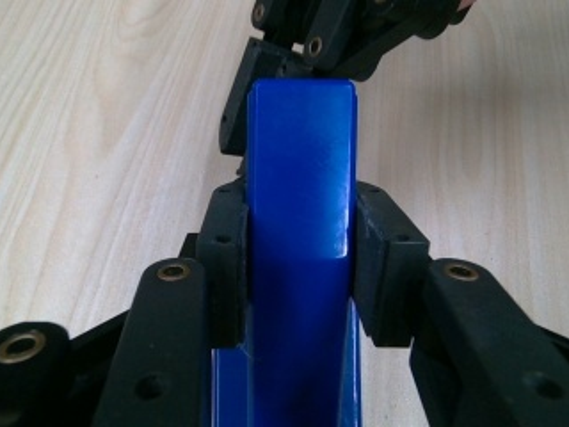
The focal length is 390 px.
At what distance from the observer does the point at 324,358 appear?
0.088 m

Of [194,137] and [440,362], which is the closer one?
[440,362]

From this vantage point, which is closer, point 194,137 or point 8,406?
point 8,406

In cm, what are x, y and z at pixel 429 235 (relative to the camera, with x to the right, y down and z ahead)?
(6.3, 1.0, 17.0)

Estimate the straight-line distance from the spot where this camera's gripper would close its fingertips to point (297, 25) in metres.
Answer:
0.066

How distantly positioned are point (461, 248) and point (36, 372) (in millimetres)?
160

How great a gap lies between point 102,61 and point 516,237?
231mm

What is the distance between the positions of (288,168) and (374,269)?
0.088 feet

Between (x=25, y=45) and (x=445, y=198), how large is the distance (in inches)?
9.78

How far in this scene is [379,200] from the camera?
90 mm

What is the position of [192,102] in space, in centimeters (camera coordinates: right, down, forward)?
(-4.9, -5.9, 20.1)

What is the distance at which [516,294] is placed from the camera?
0.160 meters

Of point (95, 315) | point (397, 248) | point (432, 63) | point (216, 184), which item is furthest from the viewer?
point (432, 63)

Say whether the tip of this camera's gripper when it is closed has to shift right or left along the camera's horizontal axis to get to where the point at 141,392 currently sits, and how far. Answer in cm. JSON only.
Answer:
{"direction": "left", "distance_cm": 2.4}

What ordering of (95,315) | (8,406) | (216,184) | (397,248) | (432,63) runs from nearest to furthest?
(8,406)
(397,248)
(95,315)
(216,184)
(432,63)

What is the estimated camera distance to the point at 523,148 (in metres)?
0.189

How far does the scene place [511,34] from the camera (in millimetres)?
221

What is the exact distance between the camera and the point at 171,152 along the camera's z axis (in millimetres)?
188

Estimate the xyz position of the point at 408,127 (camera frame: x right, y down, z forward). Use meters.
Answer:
(0.061, -0.043, 0.194)

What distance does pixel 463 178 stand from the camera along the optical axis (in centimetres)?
18.2

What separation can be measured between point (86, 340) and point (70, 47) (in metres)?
0.215

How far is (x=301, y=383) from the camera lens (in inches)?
3.48

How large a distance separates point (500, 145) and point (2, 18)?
0.970 feet

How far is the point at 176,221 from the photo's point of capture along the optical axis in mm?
173

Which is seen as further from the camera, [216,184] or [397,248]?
[216,184]

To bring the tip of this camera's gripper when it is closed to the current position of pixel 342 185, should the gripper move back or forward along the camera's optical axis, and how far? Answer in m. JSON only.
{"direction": "back", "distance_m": 0.031}

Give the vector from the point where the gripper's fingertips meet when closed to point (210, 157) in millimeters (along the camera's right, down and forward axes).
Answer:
(-42, -34, 74)
